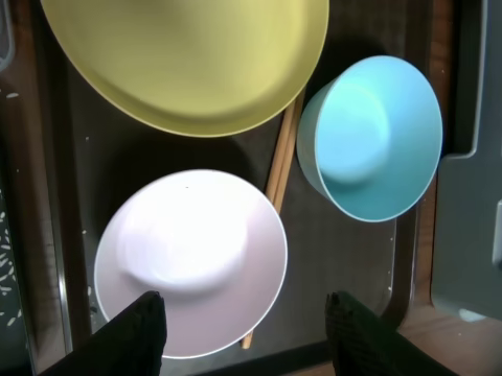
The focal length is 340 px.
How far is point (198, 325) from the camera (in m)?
0.234
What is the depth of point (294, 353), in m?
0.299
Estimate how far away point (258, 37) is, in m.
0.248
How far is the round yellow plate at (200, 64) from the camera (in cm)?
22.7
